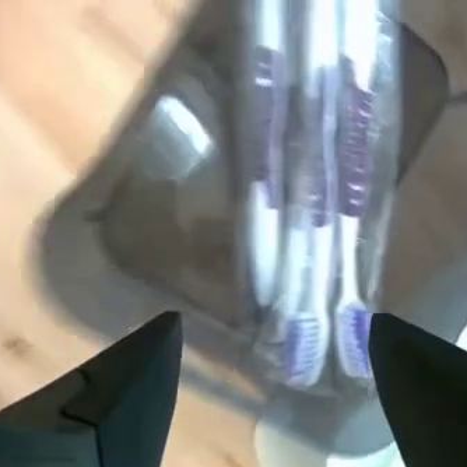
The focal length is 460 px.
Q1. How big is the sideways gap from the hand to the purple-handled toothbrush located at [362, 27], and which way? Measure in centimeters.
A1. My estimate is 3.7 cm right.

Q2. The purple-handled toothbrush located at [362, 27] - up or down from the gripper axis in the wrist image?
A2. The gripper should go up.

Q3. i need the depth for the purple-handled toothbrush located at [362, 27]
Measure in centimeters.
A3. It's 16.9 cm away.

